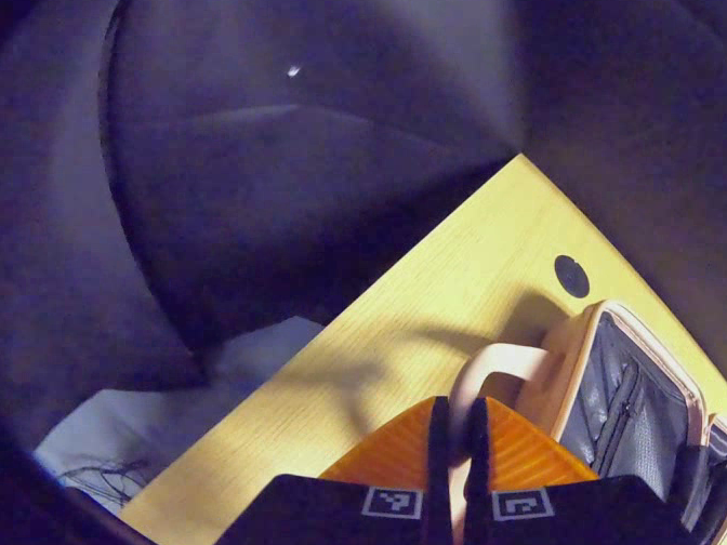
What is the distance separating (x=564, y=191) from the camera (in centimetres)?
34.4

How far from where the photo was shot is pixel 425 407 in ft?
0.414

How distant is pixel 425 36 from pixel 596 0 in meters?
0.150

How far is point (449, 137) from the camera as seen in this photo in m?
0.340

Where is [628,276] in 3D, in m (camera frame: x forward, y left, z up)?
(0.338, -0.323, -0.013)

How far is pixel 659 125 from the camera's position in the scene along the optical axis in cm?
18.6

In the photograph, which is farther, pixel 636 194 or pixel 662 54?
pixel 636 194

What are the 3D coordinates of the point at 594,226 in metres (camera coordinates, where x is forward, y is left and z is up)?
(0.352, -0.280, 0.061)

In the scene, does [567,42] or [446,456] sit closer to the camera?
[446,456]

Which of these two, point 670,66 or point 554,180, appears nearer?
point 670,66

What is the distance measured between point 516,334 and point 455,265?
0.271 feet

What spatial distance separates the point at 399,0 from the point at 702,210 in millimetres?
355

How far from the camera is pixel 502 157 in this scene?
363 millimetres

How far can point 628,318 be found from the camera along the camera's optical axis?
20.4 centimetres

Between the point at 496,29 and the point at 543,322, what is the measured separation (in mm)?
301

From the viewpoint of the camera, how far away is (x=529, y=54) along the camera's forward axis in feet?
0.762

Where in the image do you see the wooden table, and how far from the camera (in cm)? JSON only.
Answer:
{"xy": [420, 321], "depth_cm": 23.9}

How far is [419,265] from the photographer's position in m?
0.259
